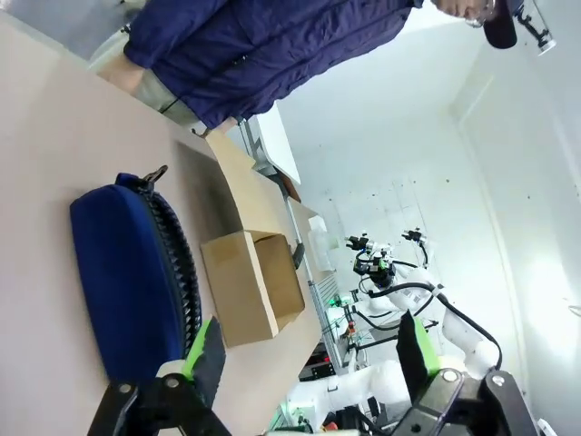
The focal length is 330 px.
Operator: Compared with the spot at (103, 31), is the spot at (114, 161) farther from the camera? Return JSON.
Robot: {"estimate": false}
Operator: Compared with the spot at (491, 156), is the spot at (467, 60) farther from the camera? Return JSON.
Robot: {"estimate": false}
Operator: Compared with the spot at (406, 194), is the spot at (549, 291) farther from the camera? Return JSON.
Robot: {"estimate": false}
Operator: Tell me the distance from the viewpoint to the spot at (34, 251). I need it in m. Return JSON.
Robot: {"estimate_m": 0.24}
